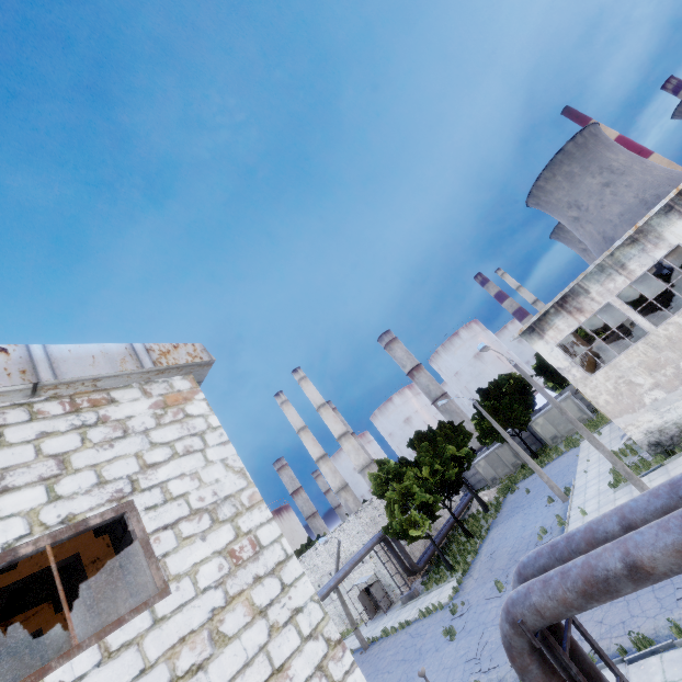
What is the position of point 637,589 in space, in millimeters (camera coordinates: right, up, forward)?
(4031, -3382, 4760)

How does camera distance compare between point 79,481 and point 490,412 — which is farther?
point 490,412

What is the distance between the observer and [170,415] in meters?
4.87

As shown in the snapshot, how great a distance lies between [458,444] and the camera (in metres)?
37.3

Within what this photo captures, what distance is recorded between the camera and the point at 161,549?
3.71 m

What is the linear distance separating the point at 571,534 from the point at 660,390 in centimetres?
1850

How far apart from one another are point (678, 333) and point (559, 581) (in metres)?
19.9

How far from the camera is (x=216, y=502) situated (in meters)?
4.38

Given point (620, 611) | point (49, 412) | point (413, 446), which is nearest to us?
point (49, 412)

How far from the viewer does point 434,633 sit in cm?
2093

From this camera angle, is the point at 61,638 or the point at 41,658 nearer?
the point at 61,638

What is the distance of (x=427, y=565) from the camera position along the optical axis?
34288mm

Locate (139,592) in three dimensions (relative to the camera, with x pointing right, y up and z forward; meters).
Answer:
(-3.75, -4.70, 6.61)

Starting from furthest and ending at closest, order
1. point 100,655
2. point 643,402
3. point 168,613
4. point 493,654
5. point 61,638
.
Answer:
point 643,402 > point 493,654 > point 61,638 > point 168,613 > point 100,655

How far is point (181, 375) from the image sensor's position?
5.45m

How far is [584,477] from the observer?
2504cm

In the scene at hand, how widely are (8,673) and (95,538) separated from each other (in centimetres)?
903

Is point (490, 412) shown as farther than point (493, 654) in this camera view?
Yes

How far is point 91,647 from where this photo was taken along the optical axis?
9.70 feet

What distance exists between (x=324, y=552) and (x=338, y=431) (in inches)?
922

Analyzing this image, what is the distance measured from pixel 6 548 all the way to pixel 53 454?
3.03 feet

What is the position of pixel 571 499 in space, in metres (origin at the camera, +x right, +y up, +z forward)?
(15.34, -10.57, 23.27)

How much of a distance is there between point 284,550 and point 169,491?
159cm
